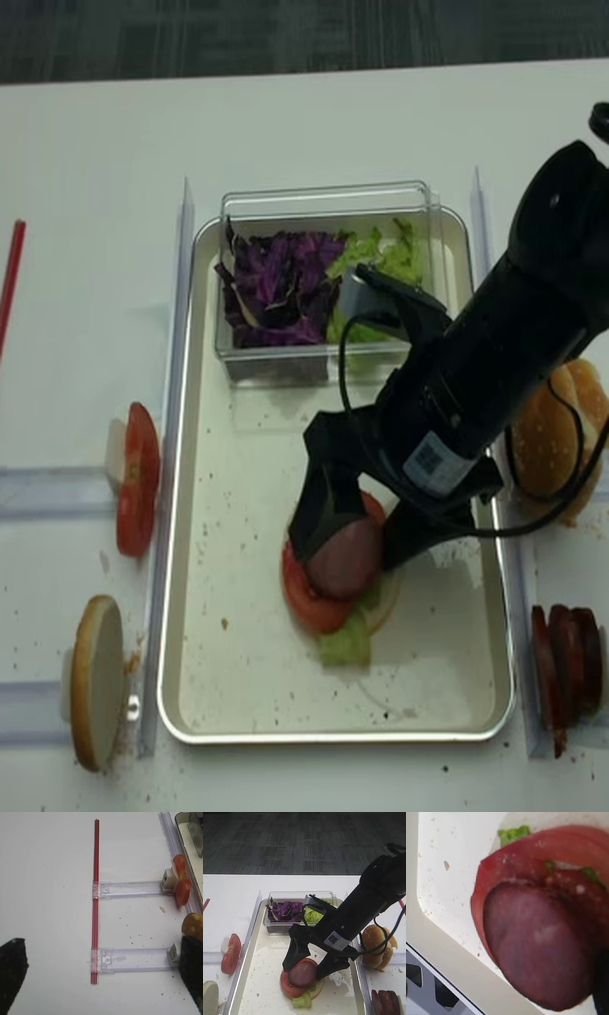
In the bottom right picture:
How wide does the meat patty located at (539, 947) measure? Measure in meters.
Approx. 0.056 m
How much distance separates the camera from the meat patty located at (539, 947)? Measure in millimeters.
Approx. 117 mm
